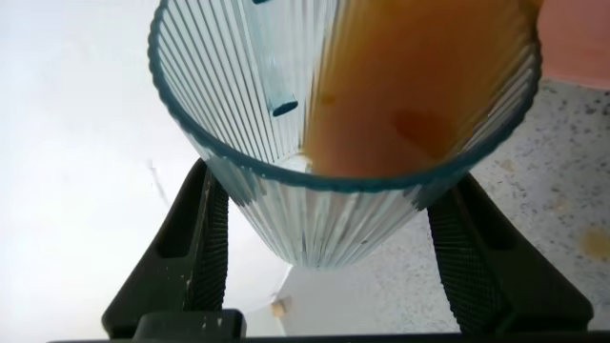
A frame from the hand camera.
depth check: the spot at pixel <482, 226> vs the spot at pixel <532, 238>, which is farther
Answer in a sentence.
Checking the spot at pixel <482, 226> against the spot at pixel <532, 238>, the farther from the camera turns out to be the spot at pixel <532, 238>.
Quick check: how far is the spot at pixel <579, 260> from the spot at pixel <104, 128>? Use centimetres. Answer in a sentence.
As the crow flies, the spot at pixel <579, 260> to the spot at pixel <104, 128> is 32.0 cm.
What's the z-distance of the spot at pixel <579, 260> from the camera? Use centimetres. Answer in a sentence.
In camera coordinates, the spot at pixel <579, 260> has a depth of 17.9 cm.
the depth at the spot at pixel <543, 320>? Use centimetres. Answer in a sentence.
In camera coordinates, the spot at pixel <543, 320> has a depth of 6.4 cm.
In this picture, how far from the camera is the spot at pixel <100, 129>? Use centimetres. Answer in a sentence.
The distance from the camera to the spot at pixel <100, 129> is 22.1 cm.
